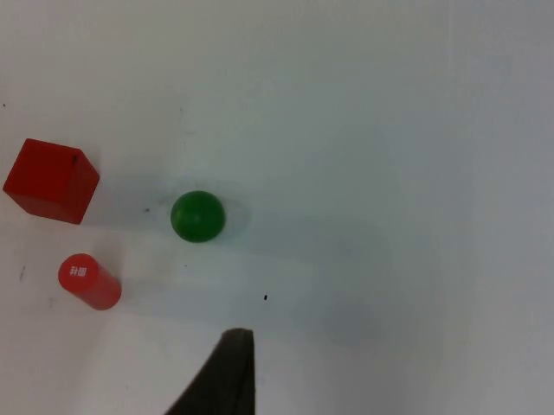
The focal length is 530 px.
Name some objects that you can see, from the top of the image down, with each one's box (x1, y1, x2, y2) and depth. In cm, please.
1. red cube: [3, 138, 100, 224], 42.0 cm
2. green ball: [171, 191, 226, 243], 42.0 cm
3. red cylinder: [58, 253, 121, 310], 37.8 cm

